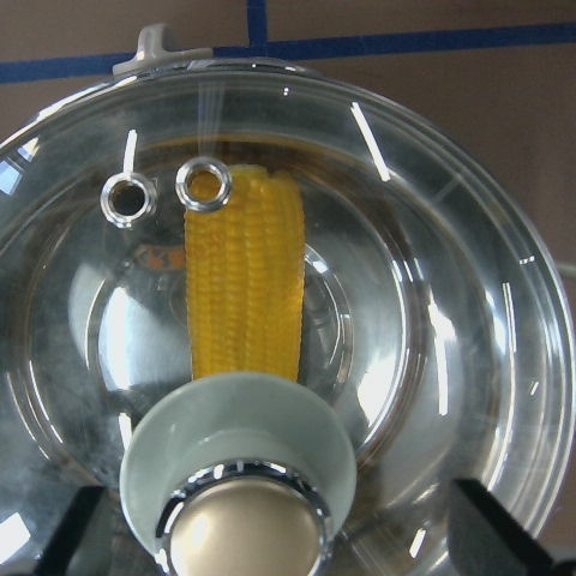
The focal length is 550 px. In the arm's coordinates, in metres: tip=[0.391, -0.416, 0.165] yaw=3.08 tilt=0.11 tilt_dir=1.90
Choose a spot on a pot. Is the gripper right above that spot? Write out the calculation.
Pot: at (34, 336)
Spot straight below the gripper: (275, 492)
Error right in the image ~ -0.091 m
Error up in the image ~ 0.025 m
Image right, in the arm's axes = (cos(yaw), sin(yaw)) = (cos(3.08), sin(3.08)) = (-0.998, 0.062)
Image up, in the arm's axes = (-sin(yaw), cos(yaw)) = (-0.062, -0.998)
Move = error right * image right + error up * image up = -0.091 * (-0.998, 0.062) + 0.025 * (-0.062, -0.998) = (0.089, -0.031) m
Goal = tip + move = (0.391, -0.416) + (0.089, -0.031) = (0.480, -0.447) m
Distance to move = sqrt(0.089**2 + (-0.031)**2) = 0.094 m
Lined up (within 0.02 m)? 0.094 >= 0.02, so no
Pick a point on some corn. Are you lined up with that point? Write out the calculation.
Corn: at (245, 249)
Spot straight below the gripper: (275, 492)
Error right in the image ~ -0.003 m
Error up in the image ~ 0.062 m
Image right, in the arm's axes = (cos(yaw), sin(yaw)) = (cos(3.08), sin(3.08)) = (-0.998, 0.062)
Image up, in the arm's axes = (-sin(yaw), cos(yaw)) = (-0.062, -0.998)
Move = error right * image right + error up * image up = -0.003 * (-0.998, 0.062) + 0.062 * (-0.062, -0.998) = (-0.001, -0.062) m
Goal = tip + move = (0.391, -0.416) + (-0.001, -0.062) = (0.390, -0.478) m
Distance to move = sqrt((-0.001)**2 + (-0.062)**2) = 0.062 m
Lined up (within 0.02 m)? 0.062 >= 0.02, so no
